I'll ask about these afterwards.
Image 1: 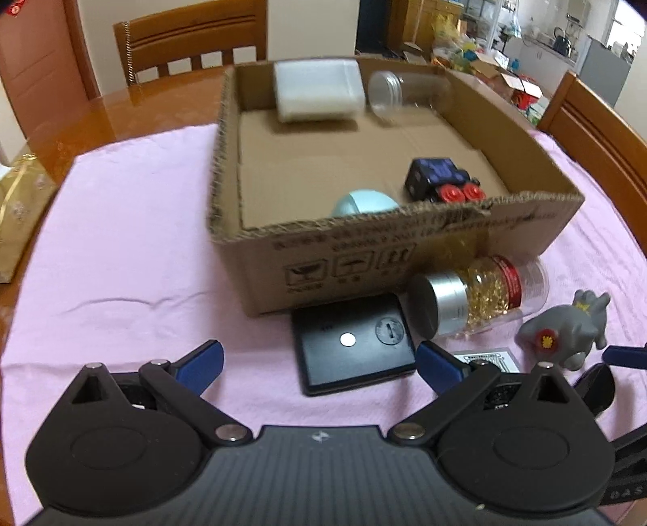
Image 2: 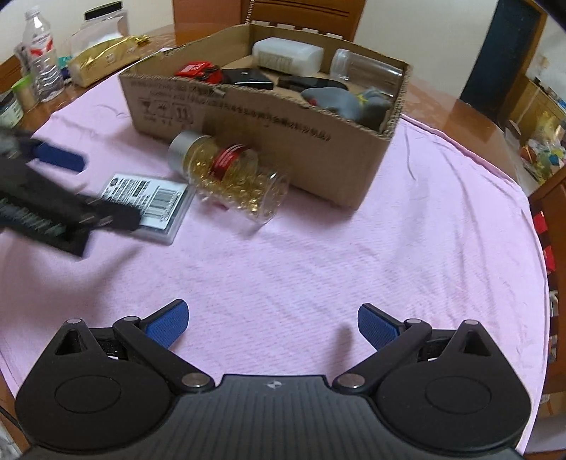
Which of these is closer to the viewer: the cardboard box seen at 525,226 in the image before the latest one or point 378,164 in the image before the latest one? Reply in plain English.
The nearer to the camera, of the cardboard box seen at 525,226 in the image before the latest one and point 378,164 in the image before the latest one, is the cardboard box seen at 525,226 in the image before the latest one.
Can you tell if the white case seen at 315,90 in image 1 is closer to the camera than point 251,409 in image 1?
No.
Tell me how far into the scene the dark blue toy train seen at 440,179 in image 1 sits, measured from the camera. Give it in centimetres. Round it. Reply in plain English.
In camera coordinates, the dark blue toy train seen at 440,179 in image 1 has a depth of 19 centimeters.
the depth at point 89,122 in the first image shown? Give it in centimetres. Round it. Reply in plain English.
Along the camera's viewing axis, point 89,122 in the first image shown is 33 centimeters out.
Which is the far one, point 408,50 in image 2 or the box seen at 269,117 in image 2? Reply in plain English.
Comparing the box seen at 269,117 in image 2 and point 408,50 in image 2, the more distant object is point 408,50 in image 2.
